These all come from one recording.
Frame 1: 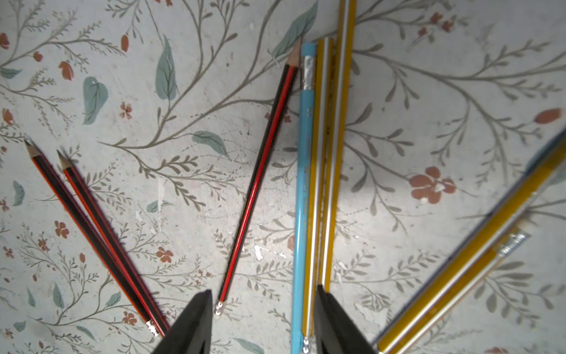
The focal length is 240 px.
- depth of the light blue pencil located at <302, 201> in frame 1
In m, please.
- 0.136 meters
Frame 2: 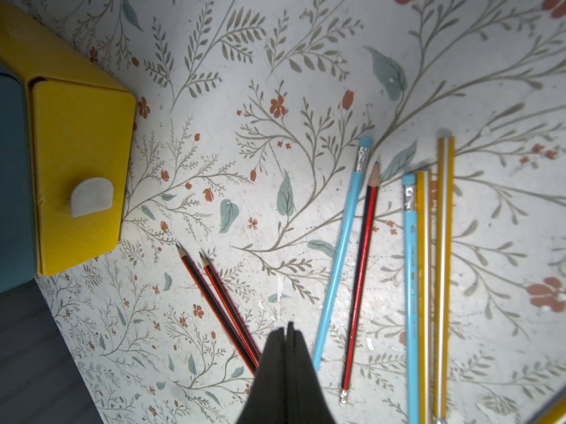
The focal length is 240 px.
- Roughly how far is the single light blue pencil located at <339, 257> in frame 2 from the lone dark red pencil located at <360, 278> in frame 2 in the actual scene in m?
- 0.019 meters
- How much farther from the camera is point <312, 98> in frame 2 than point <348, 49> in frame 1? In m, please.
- 0.040 meters
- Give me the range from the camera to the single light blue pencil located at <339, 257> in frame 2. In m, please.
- 0.164 meters
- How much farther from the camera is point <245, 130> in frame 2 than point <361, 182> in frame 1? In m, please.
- 0.048 meters
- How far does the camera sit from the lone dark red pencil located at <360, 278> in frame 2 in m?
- 0.162 meters
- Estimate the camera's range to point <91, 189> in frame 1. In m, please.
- 0.172 meters
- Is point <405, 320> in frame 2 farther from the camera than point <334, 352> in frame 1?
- yes
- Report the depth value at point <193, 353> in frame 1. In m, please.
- 0.066 meters
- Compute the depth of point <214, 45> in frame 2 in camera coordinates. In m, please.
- 0.173 meters
